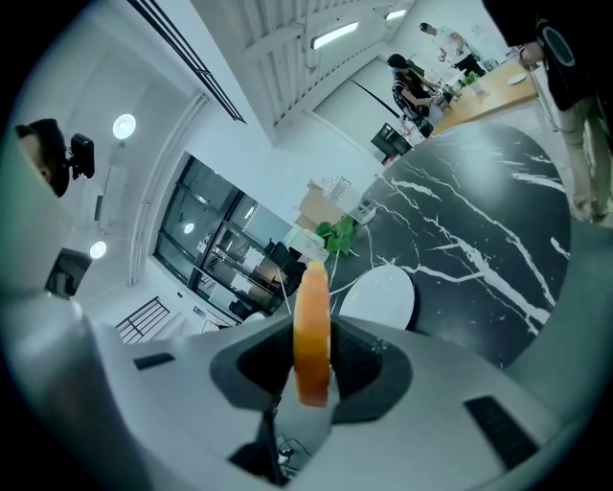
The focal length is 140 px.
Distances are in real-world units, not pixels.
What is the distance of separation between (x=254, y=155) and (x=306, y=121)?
4.836 feet

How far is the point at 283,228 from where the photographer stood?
339.2cm

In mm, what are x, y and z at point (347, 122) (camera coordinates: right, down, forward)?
(917, -3068, 2941)

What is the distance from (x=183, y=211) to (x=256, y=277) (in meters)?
2.828

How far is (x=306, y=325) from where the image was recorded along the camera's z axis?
3.35 inches

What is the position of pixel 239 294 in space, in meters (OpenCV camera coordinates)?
(-1.932, 1.377, 3.616)

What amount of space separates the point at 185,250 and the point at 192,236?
57.0 centimetres

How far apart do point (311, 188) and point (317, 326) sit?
316.0 cm

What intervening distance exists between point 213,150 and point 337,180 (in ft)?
13.117

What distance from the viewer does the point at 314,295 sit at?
96 mm

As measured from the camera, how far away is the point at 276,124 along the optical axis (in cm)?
272.9

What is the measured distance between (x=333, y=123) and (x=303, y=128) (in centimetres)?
82.0

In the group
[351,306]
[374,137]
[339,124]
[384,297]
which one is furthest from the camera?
[339,124]

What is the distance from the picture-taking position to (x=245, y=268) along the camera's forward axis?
11.621ft

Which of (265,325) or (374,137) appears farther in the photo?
(374,137)

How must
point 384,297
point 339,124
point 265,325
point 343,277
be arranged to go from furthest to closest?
1. point 339,124
2. point 343,277
3. point 384,297
4. point 265,325

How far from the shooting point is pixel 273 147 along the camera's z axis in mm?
2873

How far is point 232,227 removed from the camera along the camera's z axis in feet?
10.932

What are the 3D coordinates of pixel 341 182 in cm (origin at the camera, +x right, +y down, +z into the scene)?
(9.5, -19.1, 42.2)

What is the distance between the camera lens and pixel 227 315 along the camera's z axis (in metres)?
3.573

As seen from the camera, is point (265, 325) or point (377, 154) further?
point (377, 154)

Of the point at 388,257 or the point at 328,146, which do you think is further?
the point at 328,146

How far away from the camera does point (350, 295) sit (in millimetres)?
281
